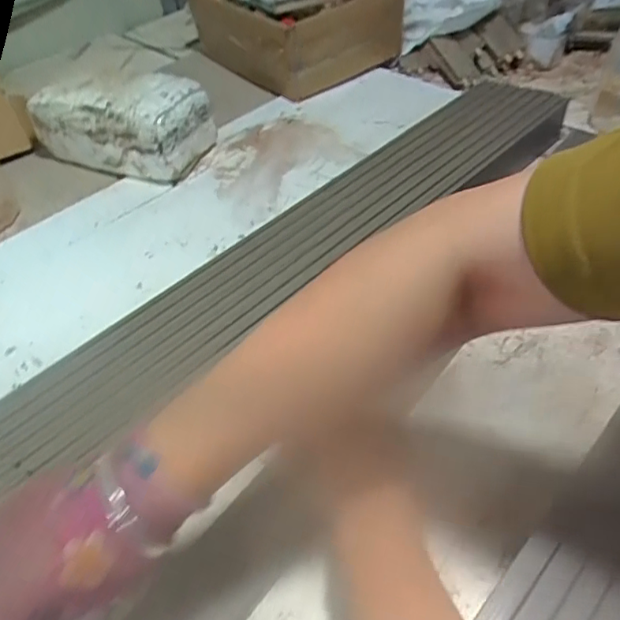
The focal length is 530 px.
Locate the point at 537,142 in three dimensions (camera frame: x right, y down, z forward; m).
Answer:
(0.287, -0.211, 0.669)

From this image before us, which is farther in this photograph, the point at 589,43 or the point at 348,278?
the point at 589,43

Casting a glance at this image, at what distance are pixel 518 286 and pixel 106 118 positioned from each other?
0.66 metres

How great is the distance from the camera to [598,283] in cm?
22.6

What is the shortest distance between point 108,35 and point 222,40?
0.41 m

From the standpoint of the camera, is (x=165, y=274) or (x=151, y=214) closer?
(x=165, y=274)

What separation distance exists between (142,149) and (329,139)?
0.28 meters

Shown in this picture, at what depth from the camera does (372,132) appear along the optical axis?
2.886 feet

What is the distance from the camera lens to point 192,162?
798mm

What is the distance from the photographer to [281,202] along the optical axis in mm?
721

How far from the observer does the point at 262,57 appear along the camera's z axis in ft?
3.13

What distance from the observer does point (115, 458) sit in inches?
10.96

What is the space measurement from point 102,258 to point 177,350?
0.817ft

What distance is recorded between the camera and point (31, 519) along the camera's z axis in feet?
0.90

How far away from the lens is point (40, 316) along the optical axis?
0.59 meters

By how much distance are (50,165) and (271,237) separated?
48.8 centimetres

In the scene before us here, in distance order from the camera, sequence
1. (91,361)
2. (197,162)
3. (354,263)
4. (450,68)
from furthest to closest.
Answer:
(450,68)
(197,162)
(91,361)
(354,263)

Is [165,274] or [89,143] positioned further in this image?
[89,143]

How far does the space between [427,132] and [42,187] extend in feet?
1.84

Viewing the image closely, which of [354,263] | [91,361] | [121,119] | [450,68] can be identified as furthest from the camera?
[450,68]

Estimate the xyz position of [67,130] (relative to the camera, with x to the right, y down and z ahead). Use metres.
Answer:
(-0.357, -0.264, 0.783)

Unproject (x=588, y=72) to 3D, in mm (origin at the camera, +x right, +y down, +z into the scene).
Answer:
(416, -354, 793)

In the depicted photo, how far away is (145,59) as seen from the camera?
122.5 centimetres
